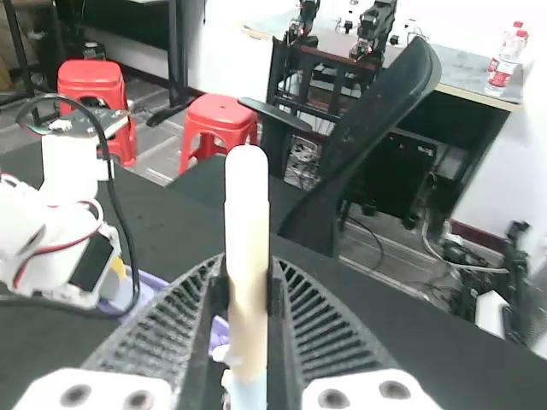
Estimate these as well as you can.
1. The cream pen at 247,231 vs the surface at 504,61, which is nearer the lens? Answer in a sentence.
Weighing the cream pen at 247,231 against the surface at 504,61 for camera distance, the nearer is the cream pen at 247,231.
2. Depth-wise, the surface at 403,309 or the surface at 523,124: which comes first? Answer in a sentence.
From the camera's viewpoint, the closer of the surface at 403,309 and the surface at 523,124 is the surface at 403,309.
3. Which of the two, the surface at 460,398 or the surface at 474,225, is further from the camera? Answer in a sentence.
Comparing the surface at 474,225 and the surface at 460,398, the more distant object is the surface at 474,225.
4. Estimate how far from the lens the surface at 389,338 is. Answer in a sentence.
The range from the camera to the surface at 389,338 is 0.488 m.
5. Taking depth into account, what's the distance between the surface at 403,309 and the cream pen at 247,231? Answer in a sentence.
The segment joining the surface at 403,309 and the cream pen at 247,231 has a length of 0.462 m.
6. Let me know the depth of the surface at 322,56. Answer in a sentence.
From the viewpoint of this photo, the surface at 322,56 is 1.352 m away.
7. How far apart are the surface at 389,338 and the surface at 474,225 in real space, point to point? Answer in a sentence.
The vector from the surface at 389,338 to the surface at 474,225 has a length of 1.734 m.
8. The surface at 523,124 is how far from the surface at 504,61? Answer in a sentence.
The estimated distance from the surface at 523,124 to the surface at 504,61 is 0.299 m.
